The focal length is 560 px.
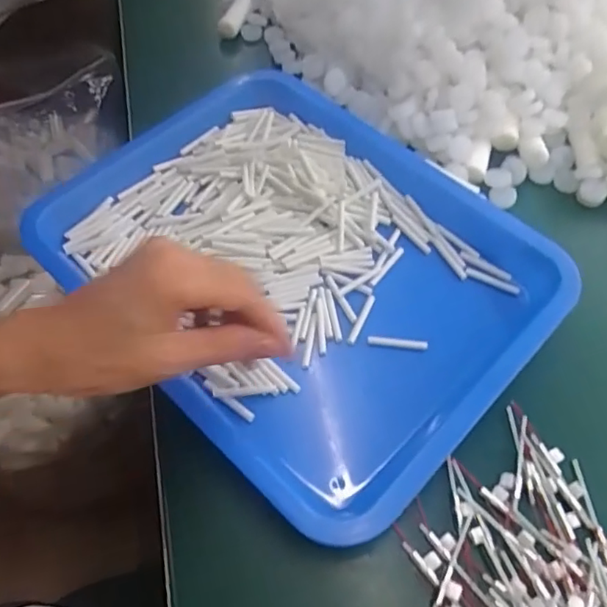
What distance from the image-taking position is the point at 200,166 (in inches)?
17.90

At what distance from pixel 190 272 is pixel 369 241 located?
0.644 ft

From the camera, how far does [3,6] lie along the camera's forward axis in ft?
2.843

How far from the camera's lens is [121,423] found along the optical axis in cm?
72.4

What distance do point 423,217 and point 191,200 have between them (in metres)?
0.183

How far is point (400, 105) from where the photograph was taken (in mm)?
472

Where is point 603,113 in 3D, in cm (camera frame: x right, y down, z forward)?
(24.6, -15.6, 46.1)

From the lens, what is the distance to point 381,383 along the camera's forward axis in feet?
1.220

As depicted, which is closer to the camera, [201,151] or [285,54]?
[201,151]

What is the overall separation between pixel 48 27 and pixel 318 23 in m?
0.558

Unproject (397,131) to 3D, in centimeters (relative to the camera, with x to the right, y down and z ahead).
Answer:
(7.8, -14.3, 47.0)

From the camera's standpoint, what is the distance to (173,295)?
25.5 centimetres

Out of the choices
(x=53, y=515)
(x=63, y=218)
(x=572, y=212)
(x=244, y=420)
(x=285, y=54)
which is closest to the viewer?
(x=244, y=420)

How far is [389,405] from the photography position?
36.4cm

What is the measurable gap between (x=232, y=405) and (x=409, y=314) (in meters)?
0.140

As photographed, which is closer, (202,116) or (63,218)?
(63,218)

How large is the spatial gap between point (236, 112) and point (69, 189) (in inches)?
6.03

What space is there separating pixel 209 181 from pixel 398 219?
0.503 feet

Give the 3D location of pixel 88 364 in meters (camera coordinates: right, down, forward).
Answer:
(-0.096, 0.027, 0.251)

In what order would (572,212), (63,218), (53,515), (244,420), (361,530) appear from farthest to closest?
(53,515)
(572,212)
(63,218)
(244,420)
(361,530)

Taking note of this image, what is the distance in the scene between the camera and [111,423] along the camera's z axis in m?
0.720

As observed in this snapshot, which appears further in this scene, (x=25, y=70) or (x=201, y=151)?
(x=25, y=70)

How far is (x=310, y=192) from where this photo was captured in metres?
0.431
